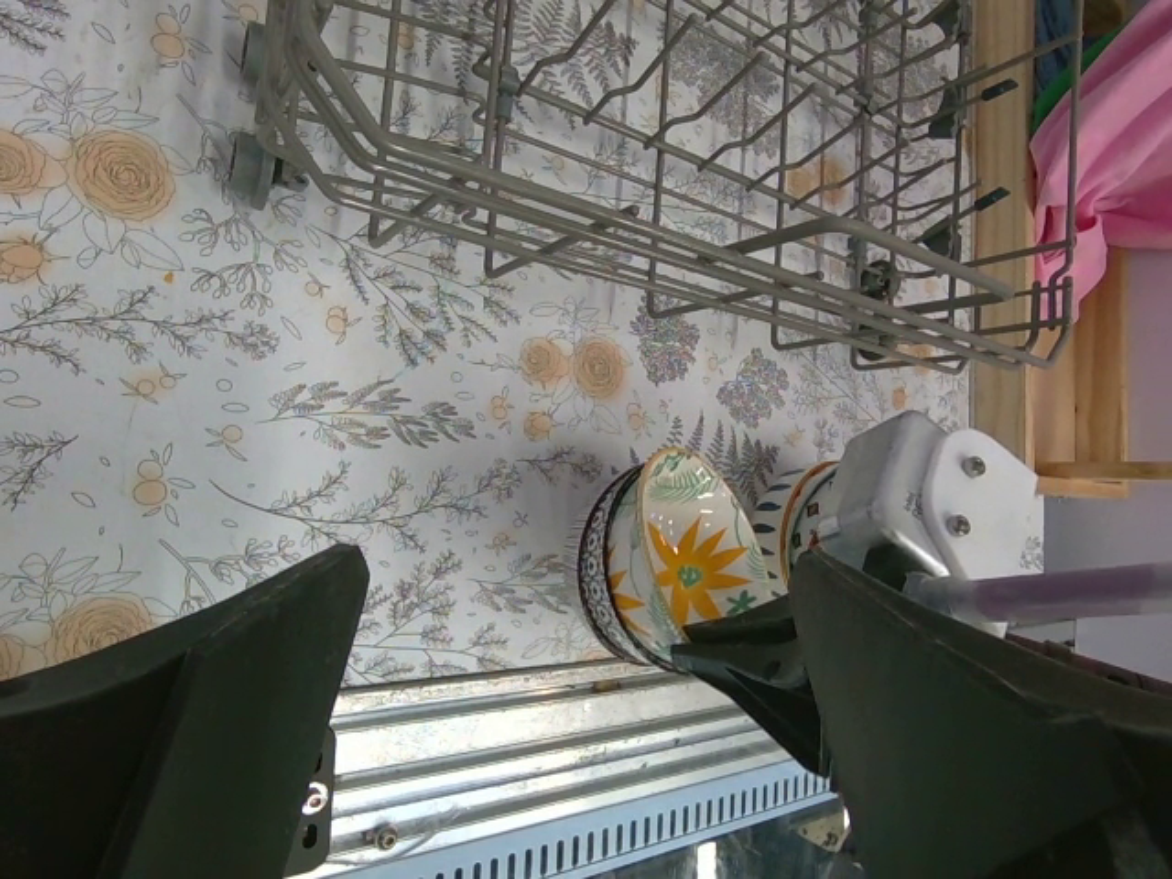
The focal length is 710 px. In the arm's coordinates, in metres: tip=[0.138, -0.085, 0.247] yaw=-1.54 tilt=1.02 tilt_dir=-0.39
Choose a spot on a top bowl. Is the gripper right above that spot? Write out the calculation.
Top bowl: pixel (705, 563)
Spot straight below the gripper: (309, 493)
Gap right in the image ≈ 0.202 m
Gap up in the image ≈ -0.042 m
Image right, in the arm's axes = (cos(yaw), sin(yaw)) = (cos(-1.54), sin(-1.54)) = (0.031, -1.000)
Image up, in the arm's axes = (-sin(yaw), cos(yaw)) = (1.000, 0.031)
Move = gap right × image right + gap up × image up = 0.202 × (0.031, -1.000) + (-0.042) × (1.000, 0.031) = (-0.036, -0.203) m
Target = tip + move = (0.138, -0.085) + (-0.036, -0.203) = (0.102, -0.288) m
Distance to move = √((-0.036)² + (-0.203)²) = 0.206 m
Lined up (within 0.02 m)? 0.206 ≥ 0.02, so no
